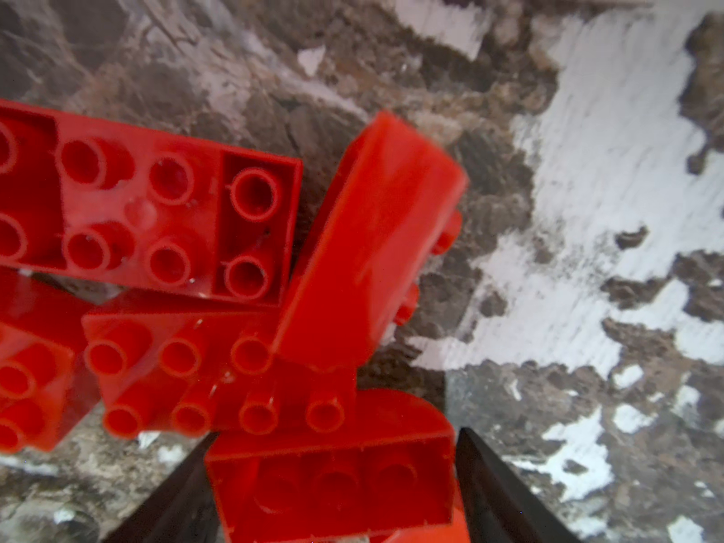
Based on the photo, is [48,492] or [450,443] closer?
[450,443]

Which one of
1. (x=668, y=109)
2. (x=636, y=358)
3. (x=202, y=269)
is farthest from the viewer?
(x=636, y=358)

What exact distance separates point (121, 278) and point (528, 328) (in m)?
0.112

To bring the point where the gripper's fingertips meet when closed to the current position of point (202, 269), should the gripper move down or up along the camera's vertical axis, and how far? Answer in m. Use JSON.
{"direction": "up", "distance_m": 0.051}

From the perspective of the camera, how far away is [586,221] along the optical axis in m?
0.091

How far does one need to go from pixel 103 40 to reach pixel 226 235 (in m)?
0.052

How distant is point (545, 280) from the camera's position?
0.095 metres

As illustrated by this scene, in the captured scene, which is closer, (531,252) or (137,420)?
(137,420)

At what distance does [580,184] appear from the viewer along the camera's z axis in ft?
0.288

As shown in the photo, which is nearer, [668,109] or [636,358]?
[668,109]

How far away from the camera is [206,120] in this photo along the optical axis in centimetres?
7.3

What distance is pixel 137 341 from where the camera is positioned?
0.065m

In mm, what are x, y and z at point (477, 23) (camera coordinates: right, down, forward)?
(27, -55, 74)

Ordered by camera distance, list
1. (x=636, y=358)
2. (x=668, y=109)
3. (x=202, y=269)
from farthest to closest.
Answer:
1. (x=636, y=358)
2. (x=668, y=109)
3. (x=202, y=269)

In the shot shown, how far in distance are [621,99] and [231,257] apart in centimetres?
10.4

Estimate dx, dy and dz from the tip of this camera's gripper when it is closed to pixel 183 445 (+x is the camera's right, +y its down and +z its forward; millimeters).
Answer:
(-54, 5, 4)

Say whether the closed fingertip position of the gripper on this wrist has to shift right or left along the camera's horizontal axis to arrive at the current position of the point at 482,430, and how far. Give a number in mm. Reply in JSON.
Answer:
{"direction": "right", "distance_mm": 49}

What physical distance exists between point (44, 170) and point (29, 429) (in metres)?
0.059

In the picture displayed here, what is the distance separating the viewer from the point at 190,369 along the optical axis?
65mm

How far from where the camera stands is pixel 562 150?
85mm

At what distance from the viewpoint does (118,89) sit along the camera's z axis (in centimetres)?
6.9

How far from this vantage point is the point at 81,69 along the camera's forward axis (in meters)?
0.067

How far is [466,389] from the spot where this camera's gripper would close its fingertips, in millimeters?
44

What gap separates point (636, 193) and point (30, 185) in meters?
0.147

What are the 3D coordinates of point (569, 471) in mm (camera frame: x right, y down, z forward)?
(76, 70, 119)

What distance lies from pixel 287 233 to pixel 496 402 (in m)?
0.089

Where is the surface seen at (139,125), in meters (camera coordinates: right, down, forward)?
(-0.055, -0.034, 0.071)
